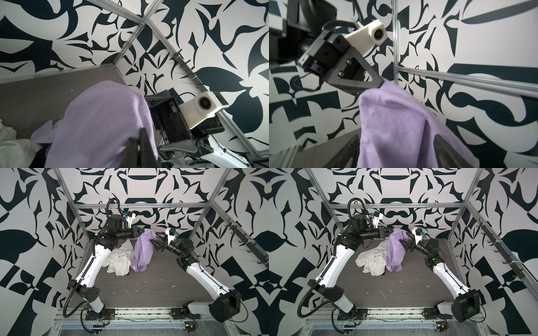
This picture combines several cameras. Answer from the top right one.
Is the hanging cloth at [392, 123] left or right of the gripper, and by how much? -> From here, 5 millimetres to the left.
